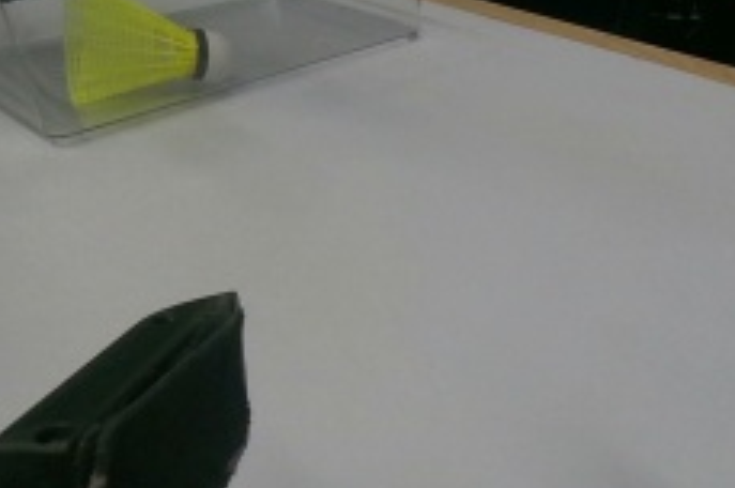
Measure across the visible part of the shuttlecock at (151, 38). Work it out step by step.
Real size ≈ 7.6 cm
Endpoints: (65, 38), (219, 38)
Size in pixels = 219 − 65 = 154 px
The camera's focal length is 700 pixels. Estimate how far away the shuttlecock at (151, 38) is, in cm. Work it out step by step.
Distance from the camera = focal length × real size ÷ size in pixels = 700 × 7.6 ÷ 154 = 34.5 cm
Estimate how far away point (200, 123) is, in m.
0.35
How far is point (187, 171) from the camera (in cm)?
31.2
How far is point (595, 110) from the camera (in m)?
0.38
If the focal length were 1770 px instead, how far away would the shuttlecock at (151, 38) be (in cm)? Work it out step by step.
Distance from the camera = focal length × real size ÷ size in pixels = 1770 × 7.6 ÷ 154 = 87.4 cm
